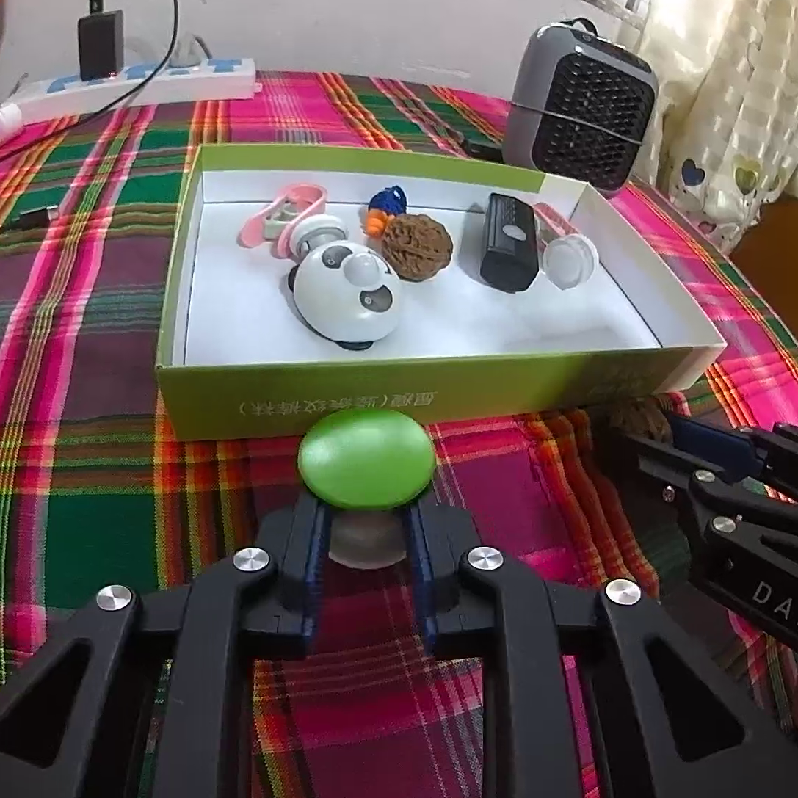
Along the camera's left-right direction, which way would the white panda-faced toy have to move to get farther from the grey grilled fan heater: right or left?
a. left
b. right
a
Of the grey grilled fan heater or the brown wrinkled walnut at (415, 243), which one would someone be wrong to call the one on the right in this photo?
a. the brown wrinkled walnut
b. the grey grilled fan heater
a
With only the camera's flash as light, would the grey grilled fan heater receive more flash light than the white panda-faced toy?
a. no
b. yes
a
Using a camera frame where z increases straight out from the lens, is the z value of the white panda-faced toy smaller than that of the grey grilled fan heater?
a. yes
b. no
a
